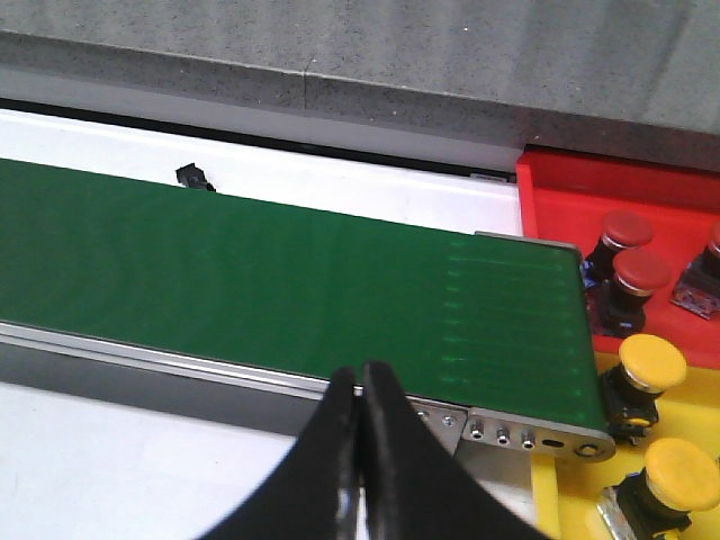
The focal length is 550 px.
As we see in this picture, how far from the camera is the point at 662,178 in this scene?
21.47 inches

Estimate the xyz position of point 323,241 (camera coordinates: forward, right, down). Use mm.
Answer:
(397, -24, -11)

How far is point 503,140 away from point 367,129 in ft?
0.448

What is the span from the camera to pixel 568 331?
35.3cm

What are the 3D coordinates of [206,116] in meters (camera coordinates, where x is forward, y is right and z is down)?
(0.594, -0.160, -0.150)

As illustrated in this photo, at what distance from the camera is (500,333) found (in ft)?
1.141

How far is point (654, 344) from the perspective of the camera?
339 millimetres

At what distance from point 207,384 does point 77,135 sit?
39.3 cm

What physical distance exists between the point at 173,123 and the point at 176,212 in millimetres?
239

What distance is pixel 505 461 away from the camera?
36.3 centimetres

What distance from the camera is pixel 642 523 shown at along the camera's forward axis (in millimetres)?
302

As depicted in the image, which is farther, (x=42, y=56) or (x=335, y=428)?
(x=42, y=56)

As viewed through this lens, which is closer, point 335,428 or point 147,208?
point 335,428

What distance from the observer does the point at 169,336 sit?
1.085 feet

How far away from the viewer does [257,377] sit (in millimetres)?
322

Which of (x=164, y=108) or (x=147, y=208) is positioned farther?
(x=164, y=108)

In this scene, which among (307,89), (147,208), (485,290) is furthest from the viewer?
(307,89)

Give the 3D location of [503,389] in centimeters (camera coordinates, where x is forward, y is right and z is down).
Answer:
(31.9, 8.4, 7.6)

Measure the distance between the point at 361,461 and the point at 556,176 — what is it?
0.527m

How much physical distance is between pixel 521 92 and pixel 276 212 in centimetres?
27.3

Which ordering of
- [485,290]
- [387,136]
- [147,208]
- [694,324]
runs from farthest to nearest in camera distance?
[387,136], [694,324], [147,208], [485,290]

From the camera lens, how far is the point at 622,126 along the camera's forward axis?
50.9 centimetres

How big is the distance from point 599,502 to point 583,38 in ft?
1.655
